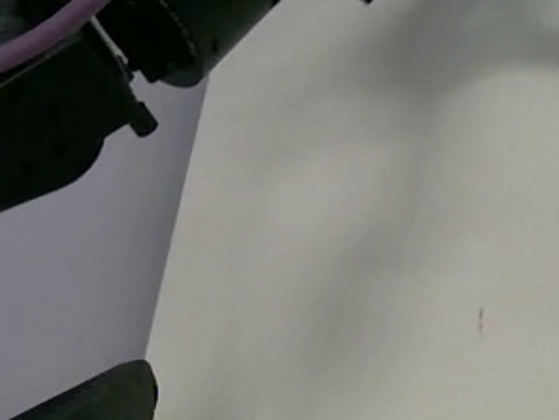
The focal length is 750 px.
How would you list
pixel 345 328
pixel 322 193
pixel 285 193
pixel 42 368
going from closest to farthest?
1. pixel 345 328
2. pixel 322 193
3. pixel 285 193
4. pixel 42 368

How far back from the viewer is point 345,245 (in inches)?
18.78

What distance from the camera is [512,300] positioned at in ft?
1.115

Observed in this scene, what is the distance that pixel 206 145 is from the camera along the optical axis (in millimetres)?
720

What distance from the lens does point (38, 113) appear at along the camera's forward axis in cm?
27.6

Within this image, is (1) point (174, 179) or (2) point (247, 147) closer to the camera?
(2) point (247, 147)

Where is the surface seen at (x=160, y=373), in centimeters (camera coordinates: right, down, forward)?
(-10.5, 14.8, 67.9)

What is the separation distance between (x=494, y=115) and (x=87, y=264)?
0.503m

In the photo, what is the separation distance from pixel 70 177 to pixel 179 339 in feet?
1.267

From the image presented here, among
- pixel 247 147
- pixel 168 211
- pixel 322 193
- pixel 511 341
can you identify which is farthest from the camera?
pixel 168 211

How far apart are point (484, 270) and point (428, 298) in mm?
43

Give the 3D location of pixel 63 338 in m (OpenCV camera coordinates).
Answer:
(-0.212, 0.128, 0.764)

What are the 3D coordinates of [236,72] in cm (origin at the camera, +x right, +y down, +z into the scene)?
(-3.7, -12.4, 70.7)

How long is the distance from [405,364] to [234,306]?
21.8cm

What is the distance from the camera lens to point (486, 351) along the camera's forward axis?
34.6 centimetres

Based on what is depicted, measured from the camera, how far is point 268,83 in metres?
0.638

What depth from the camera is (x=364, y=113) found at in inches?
19.57

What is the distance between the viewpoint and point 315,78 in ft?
1.865

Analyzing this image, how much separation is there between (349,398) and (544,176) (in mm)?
177

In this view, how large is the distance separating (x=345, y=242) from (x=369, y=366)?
90mm

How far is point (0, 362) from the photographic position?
0.738 meters

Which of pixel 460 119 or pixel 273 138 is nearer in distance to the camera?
pixel 460 119
